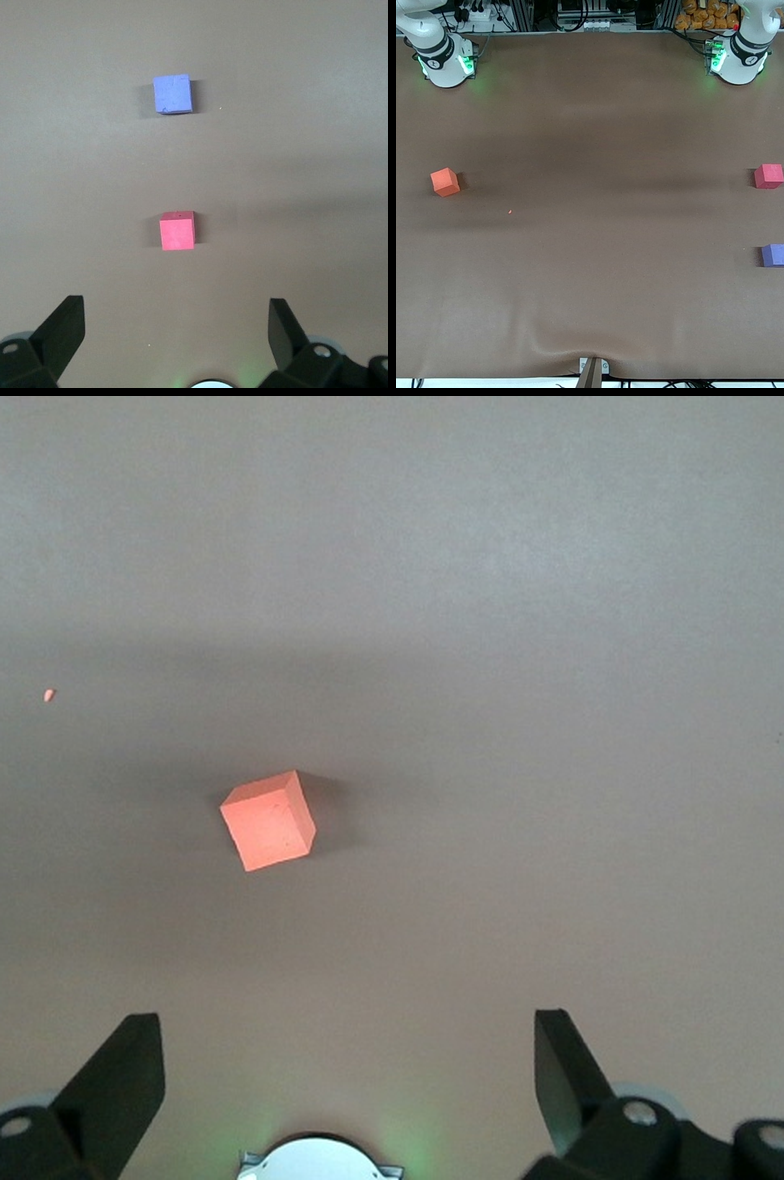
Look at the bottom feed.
Based on this photo, what's the distance between point <257, 1085> and the orange block at <268, 819>, in centimetres?
=> 33.9 centimetres
Based on this photo, what's the distance between point <574, 548> and point <317, 494>, in centimetres?
=> 21.1 centimetres
Based on this photo, what's the distance between point <590, 583> and point <60, 1074>, in centimetres?
=> 73.7 centimetres
Based on this photo, what's the distance between point <122, 712> and point <66, 639>, in centimetres?
=> 7.6 centimetres
Could you check if the orange block at <268, 819> is closer to the camera than 70 centimetres? (yes/no)
=> yes
How far away from the viewer does point <122, 712> sit, in centimetres?
=> 56.4 centimetres
